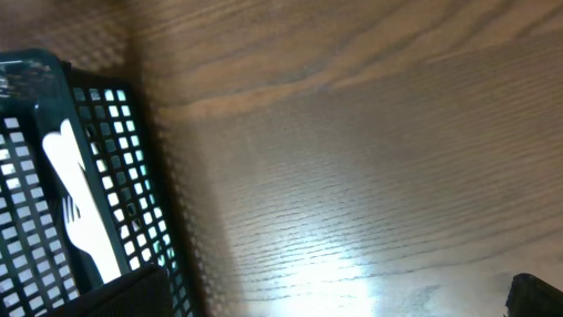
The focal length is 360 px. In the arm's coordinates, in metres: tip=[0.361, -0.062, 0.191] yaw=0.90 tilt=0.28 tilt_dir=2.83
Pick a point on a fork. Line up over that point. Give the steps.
Fork: at (91, 241)
Going straight down, the gripper lands at: (362, 168)
Gap right in the image ≈ -0.243 m
Gap up in the image ≈ -0.072 m
Image right, in the arm's axes = (cos(yaw), sin(yaw)) = (cos(0.90), sin(0.90)) = (0.622, 0.783)
Image up, in the arm's axes = (-sin(yaw), cos(yaw)) = (-0.783, 0.622)
Move = gap right * image right + gap up * image up = -0.243 * (0.622, 0.783) + (-0.072) * (-0.783, 0.622) = (-0.095, -0.235) m
Target = tip + move = (0.361, -0.062) + (-0.095, -0.235) = (0.266, -0.297) m
Length of the move = sqrt((-0.095)^2 + (-0.235)^2) = 0.253 m
Lined up already (within 0.02 m)? 0.253 >= 0.02, so no
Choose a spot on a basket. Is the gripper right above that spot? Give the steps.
Basket: at (40, 93)
Going straight down, the gripper lands at: (362, 168)
Gap right in the image ≈ -0.265 m
Gap up in the image ≈ 0.059 m
Image right, in the arm's axes = (cos(yaw), sin(yaw)) = (cos(0.90), sin(0.90)) = (0.622, 0.783)
Image up, in the arm's axes = (-sin(yaw), cos(yaw)) = (-0.783, 0.622)
Move = gap right * image right + gap up * image up = -0.265 * (0.622, 0.783) + 0.059 * (-0.783, 0.622) = (-0.211, -0.171) m
Target = tip + move = (0.361, -0.062) + (-0.211, -0.171) = (0.150, -0.233) m
Length of the move = sqrt((-0.211)^2 + (-0.171)^2) = 0.272 m
Lined up (within 0.02 m)? 0.272 >= 0.02, so no
